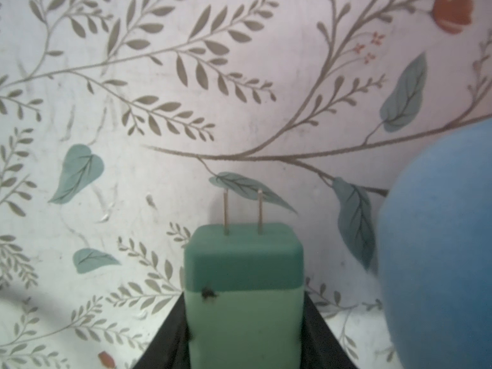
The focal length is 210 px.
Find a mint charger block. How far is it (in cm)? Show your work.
Pixel: (225, 345)
Endpoints: (185, 301), (303, 298)
Size in the image = √((303 - 185)² + (301 - 298)²) = 118 px
True size ≈ 4.1 cm
Depth = focal length · true size / size in the image = 210 · 4.1 / 118 = 7.3 cm
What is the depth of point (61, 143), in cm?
10.1
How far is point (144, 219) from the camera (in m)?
0.101
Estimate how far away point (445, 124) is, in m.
0.089
